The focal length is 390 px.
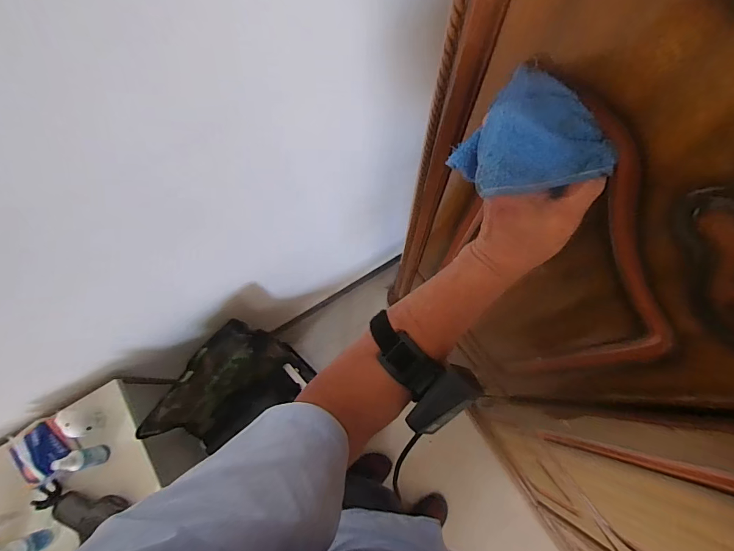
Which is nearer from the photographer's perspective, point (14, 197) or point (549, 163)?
point (549, 163)

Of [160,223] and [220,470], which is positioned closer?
[220,470]

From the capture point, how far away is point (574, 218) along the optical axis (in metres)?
0.286

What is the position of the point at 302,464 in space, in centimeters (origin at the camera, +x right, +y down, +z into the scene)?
(-4.9, 14.5, 29.9)

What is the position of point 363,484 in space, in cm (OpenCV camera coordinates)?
(-1.3, 66.5, 124.0)

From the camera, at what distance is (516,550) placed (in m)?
1.530

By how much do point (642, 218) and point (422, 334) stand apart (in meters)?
0.193

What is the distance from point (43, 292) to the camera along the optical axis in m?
0.678

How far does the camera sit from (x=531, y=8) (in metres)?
0.274

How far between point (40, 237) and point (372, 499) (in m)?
1.135

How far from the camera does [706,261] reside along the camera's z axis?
269 mm

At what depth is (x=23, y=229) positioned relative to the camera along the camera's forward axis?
22.05 inches

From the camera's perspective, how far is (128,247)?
0.853 metres

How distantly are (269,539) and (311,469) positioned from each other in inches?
2.50

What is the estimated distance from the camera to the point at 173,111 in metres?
0.814

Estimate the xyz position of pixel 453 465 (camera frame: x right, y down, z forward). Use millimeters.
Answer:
(379, 832, 1705)

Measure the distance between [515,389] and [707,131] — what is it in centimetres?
70.7

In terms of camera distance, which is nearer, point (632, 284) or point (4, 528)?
point (632, 284)

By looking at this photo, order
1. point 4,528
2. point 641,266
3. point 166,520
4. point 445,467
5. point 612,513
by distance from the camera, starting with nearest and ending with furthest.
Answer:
point 166,520
point 641,266
point 612,513
point 4,528
point 445,467

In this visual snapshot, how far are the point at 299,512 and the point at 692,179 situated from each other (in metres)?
0.334

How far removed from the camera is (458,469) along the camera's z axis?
1696mm

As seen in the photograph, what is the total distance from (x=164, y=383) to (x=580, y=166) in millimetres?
1078

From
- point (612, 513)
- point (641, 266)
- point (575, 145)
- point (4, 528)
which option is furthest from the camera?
point (4, 528)
